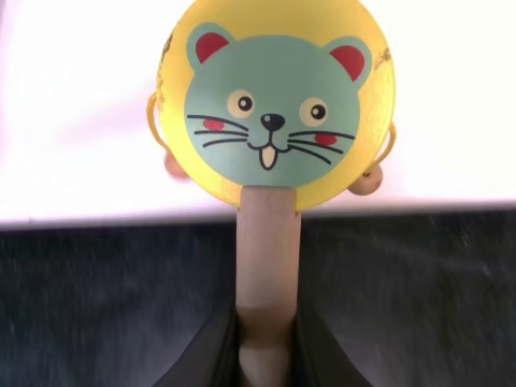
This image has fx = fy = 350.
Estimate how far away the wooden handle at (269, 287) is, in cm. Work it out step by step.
Physical span ≈ 1.4 cm
Edge pixels: (237, 287), (297, 287)
Apparent span = 297 - 237 = 60 px
Depth = focal length × physical span / apparent span = 350 × 1.4 / 60 = 8.2 cm
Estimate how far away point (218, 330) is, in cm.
7.7
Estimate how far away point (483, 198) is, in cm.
12.7
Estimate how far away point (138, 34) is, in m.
0.14
